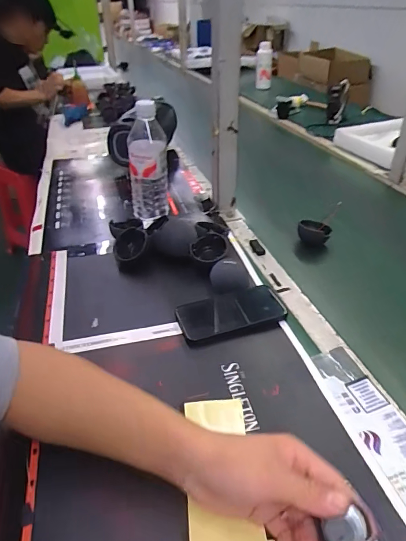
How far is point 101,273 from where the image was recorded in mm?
654

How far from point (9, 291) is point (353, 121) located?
171.3 centimetres

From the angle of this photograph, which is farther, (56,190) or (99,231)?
(56,190)

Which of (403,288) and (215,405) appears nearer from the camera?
(215,405)

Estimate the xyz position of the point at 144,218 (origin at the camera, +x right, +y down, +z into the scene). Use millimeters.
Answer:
(-112, -100, 744)

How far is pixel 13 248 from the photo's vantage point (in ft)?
6.244

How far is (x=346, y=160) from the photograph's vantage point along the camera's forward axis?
110.1 cm

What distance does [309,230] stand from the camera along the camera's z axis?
694 millimetres

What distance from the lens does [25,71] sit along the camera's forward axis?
1.509 m

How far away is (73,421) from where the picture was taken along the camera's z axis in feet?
1.157

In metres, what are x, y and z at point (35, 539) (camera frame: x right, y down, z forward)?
(-0.141, 0.227, 0.329)

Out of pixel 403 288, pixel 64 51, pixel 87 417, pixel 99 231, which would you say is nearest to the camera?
pixel 87 417

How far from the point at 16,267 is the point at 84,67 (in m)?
1.035

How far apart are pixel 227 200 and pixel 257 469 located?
589 millimetres

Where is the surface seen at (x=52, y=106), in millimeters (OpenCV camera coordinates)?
(-621, -676, 1606)

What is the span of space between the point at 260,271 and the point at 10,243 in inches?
64.73

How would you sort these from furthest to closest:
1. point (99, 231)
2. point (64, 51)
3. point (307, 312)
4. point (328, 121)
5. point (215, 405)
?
point (64, 51)
point (328, 121)
point (99, 231)
point (307, 312)
point (215, 405)

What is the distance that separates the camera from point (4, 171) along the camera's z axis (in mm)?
1762

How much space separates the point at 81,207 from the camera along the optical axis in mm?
816

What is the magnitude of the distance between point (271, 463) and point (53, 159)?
1.038 m

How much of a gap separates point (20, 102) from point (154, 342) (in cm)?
144.1

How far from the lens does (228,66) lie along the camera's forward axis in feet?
2.419

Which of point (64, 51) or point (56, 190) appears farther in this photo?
point (64, 51)
